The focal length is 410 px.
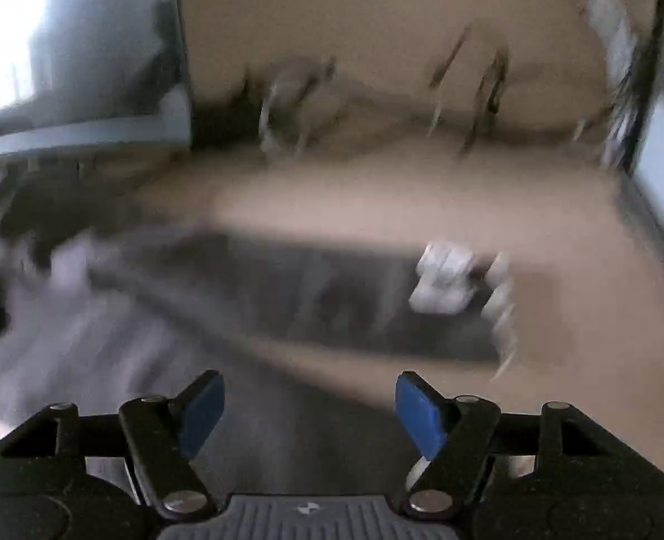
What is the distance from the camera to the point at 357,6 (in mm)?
341

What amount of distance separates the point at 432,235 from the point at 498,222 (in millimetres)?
41

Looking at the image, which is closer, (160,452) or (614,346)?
(160,452)

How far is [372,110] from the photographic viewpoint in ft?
1.070

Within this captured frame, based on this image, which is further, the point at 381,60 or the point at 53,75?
the point at 381,60

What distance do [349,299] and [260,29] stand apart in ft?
1.058

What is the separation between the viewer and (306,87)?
368 millimetres

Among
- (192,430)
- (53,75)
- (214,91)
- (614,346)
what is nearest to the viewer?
(192,430)

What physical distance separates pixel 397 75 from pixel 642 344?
32.7 cm

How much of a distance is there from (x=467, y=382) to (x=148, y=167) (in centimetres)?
26.6

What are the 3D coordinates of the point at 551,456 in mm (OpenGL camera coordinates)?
(42, -34, -64)

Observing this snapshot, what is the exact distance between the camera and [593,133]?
295 millimetres

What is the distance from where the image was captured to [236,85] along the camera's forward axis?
386mm

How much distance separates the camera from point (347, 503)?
0.056 metres

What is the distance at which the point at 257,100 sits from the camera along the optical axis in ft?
1.167

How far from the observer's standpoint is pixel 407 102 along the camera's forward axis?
33.7cm

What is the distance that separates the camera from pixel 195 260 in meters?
0.210

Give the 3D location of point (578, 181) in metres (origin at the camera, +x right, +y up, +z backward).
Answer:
(0.169, 0.060, -0.243)

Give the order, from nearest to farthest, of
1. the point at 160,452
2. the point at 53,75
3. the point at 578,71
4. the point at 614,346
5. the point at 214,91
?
the point at 160,452
the point at 614,346
the point at 53,75
the point at 578,71
the point at 214,91

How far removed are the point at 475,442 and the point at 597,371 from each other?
0.370 feet

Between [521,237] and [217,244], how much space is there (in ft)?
0.539

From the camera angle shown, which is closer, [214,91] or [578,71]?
[578,71]

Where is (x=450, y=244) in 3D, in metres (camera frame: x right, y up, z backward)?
(0.061, 0.013, -0.207)
